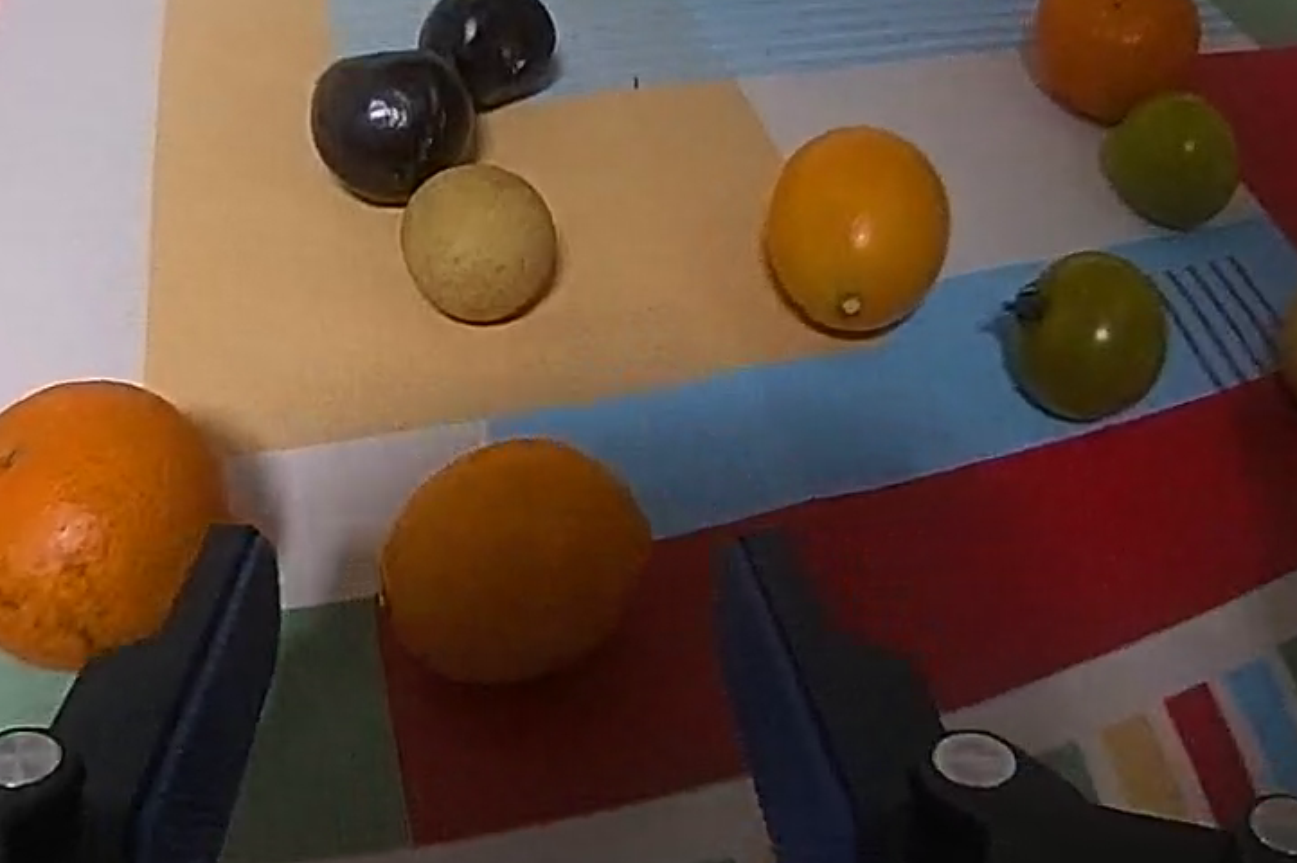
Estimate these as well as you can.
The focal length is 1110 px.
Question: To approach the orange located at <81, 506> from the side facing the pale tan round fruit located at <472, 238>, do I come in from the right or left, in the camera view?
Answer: Right.

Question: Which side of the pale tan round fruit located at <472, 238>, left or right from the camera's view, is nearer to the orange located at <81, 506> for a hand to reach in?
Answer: Left.

